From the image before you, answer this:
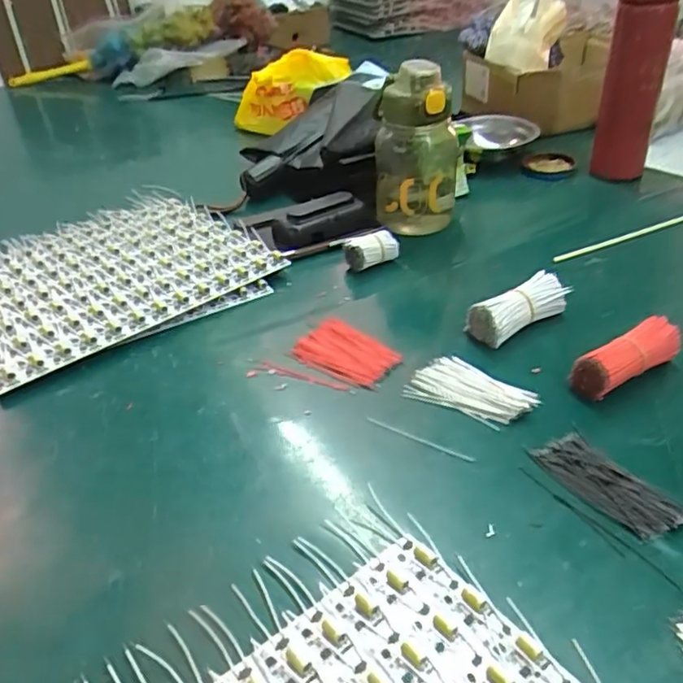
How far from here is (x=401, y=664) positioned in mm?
299

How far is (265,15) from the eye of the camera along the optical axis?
1.084 metres

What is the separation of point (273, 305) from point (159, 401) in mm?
161

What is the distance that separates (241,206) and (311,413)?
1.262 ft

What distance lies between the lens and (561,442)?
1.344 feet

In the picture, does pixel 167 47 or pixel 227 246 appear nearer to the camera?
pixel 227 246

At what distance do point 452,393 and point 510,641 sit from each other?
0.605 ft

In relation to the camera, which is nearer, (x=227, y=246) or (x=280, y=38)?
(x=227, y=246)

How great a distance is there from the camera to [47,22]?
130.8 centimetres

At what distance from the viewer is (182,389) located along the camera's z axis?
1.563 feet

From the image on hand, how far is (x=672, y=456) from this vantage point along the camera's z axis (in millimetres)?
403

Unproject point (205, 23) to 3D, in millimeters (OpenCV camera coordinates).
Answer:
(-250, -582, 1121)

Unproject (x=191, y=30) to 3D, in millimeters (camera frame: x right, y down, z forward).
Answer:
(-279, -579, 1138)

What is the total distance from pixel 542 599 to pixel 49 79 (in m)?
1.305

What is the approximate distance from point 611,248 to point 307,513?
0.413m

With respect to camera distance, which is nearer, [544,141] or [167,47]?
[544,141]

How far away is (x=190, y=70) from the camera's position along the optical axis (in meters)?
1.153

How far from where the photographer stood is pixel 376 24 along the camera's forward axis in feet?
4.112

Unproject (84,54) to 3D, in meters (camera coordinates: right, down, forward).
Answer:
(-0.497, -0.555, 1.185)

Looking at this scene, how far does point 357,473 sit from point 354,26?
3.668ft

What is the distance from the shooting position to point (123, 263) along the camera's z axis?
0.619 m

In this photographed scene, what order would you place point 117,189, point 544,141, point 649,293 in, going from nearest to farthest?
point 649,293 < point 544,141 < point 117,189

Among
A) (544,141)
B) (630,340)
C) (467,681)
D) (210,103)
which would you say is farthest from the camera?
(210,103)
